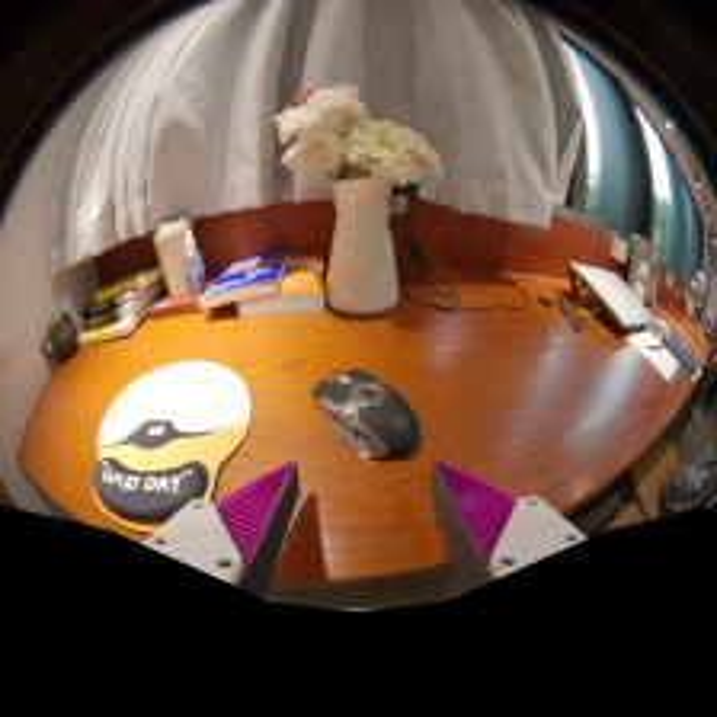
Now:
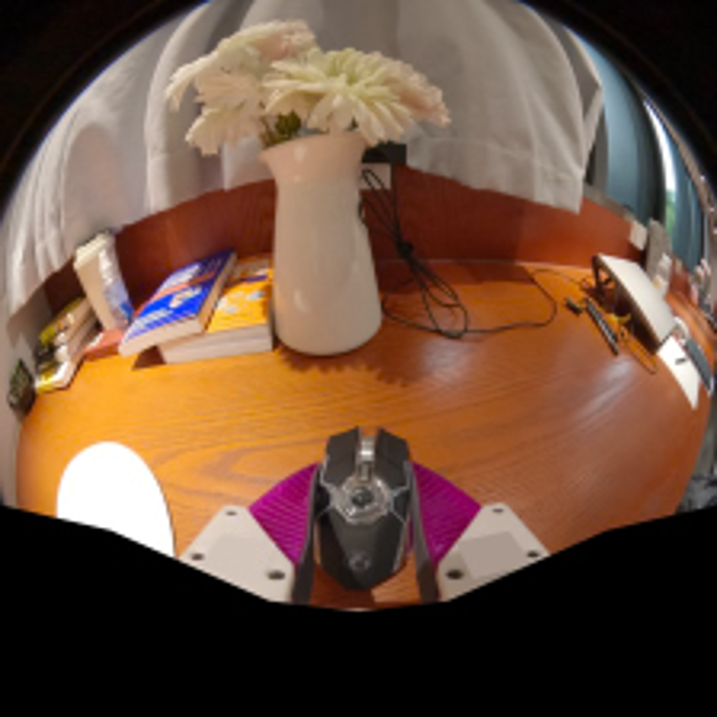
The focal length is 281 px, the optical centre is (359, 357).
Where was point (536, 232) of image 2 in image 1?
[520, 248]
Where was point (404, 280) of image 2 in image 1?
[415, 275]
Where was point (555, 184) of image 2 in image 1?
[527, 207]
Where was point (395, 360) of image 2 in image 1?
[407, 319]
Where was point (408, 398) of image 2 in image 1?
[415, 337]
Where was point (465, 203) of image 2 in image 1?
[461, 225]
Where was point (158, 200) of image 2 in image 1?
[251, 200]
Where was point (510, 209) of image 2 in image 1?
[497, 230]
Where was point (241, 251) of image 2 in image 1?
[294, 250]
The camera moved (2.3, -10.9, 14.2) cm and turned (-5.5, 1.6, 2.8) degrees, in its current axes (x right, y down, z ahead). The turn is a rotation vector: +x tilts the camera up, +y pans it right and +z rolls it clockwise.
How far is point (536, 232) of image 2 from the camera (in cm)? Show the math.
Same point in image 1: (520, 248)
Lens distortion: too large to triangulate
Estimated depth ≈ 48.0 cm
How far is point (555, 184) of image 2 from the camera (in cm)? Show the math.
Same point in image 1: (527, 207)
Lens distortion: too large to triangulate
Estimated depth ≈ 29.1 cm
